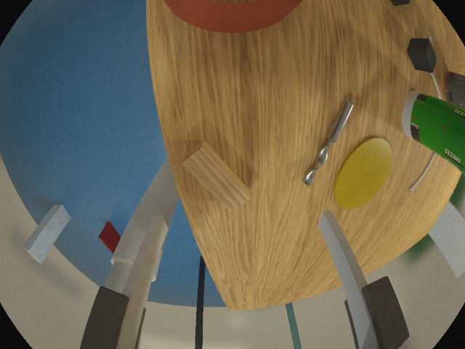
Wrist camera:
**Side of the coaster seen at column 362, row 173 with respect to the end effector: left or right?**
Right, judging by the image.

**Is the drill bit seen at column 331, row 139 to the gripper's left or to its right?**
Pretty sure it's right.

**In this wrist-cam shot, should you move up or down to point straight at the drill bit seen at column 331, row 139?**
Up, in the camera frame.

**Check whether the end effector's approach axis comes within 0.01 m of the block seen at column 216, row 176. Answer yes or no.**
No

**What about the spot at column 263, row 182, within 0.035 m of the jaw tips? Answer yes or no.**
No

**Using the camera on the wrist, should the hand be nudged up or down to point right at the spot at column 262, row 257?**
I'd say down.

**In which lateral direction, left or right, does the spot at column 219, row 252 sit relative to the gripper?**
Easy: left.

